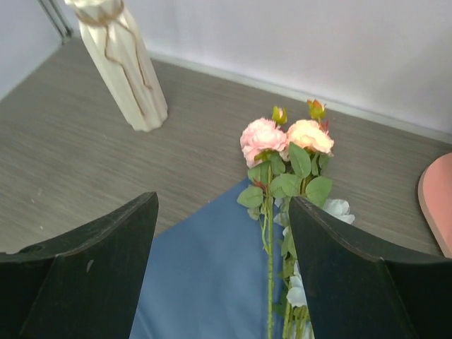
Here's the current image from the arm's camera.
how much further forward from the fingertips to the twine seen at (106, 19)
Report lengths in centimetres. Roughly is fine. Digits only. 28
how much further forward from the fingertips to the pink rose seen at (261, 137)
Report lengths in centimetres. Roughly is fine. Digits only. 22
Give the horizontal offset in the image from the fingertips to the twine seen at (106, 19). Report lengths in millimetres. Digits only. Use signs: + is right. -149
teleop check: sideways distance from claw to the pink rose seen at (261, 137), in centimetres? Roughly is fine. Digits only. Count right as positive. +5
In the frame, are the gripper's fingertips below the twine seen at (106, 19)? yes
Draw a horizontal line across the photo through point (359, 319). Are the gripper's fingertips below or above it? above
